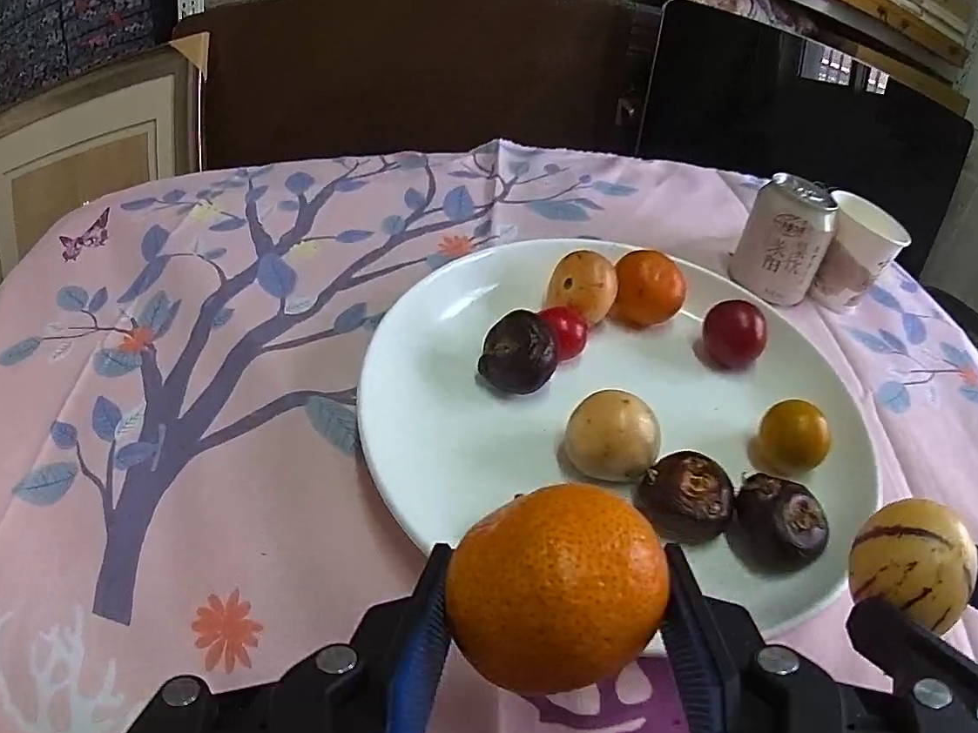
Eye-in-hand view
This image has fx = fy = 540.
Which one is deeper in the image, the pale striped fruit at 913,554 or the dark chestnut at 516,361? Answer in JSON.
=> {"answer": "dark chestnut"}
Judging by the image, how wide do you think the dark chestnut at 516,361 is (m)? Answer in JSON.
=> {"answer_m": 0.037}
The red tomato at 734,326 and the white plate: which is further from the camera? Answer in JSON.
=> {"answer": "red tomato"}
